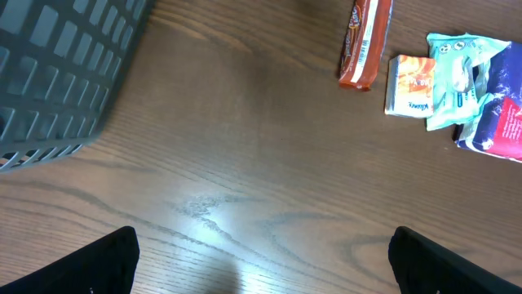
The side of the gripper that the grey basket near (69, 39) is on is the left.
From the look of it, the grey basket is 20.2 centimeters from the camera.
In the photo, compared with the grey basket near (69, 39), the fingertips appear lower.
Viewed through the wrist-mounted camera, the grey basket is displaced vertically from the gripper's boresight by 5.8 centimeters up.
